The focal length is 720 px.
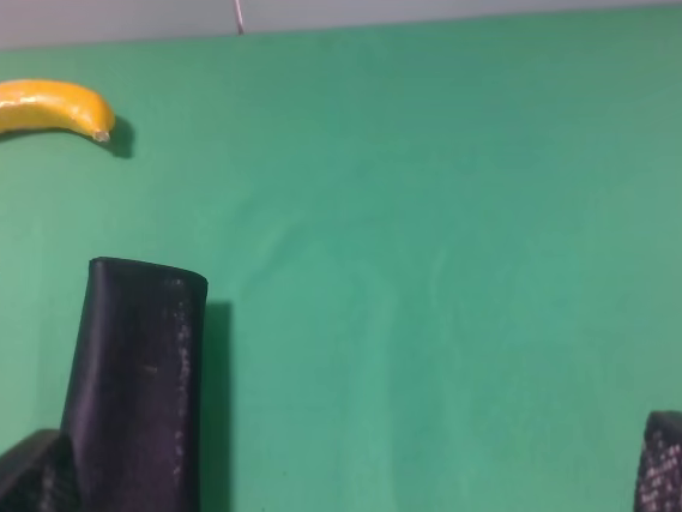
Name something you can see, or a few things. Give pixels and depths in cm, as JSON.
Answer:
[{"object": "banana", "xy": [22, 110], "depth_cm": 54.7}, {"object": "case", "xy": [137, 399], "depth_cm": 36.2}]

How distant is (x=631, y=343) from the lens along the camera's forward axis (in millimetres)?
412

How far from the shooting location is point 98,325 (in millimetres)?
386

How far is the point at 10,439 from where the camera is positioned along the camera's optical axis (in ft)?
1.264

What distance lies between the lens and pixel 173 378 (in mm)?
374

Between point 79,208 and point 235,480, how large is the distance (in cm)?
24.2

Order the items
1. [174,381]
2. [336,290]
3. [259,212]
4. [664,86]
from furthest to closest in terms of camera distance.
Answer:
[664,86] → [259,212] → [336,290] → [174,381]

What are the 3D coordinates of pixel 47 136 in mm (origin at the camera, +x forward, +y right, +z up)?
(563, -228, 93)

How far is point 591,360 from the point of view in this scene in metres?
0.405

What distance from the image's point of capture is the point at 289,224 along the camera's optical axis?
48.7cm

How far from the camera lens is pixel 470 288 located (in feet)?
1.455

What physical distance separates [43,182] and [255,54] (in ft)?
0.696

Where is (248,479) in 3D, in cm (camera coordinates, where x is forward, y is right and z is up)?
(36.4, -4.7, -11.3)

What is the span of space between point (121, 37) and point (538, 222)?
40.1 cm

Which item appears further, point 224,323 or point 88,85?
point 88,85

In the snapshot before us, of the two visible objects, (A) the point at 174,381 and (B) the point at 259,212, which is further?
(B) the point at 259,212

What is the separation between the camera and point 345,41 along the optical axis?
0.635 metres

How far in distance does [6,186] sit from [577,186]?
1.327 ft
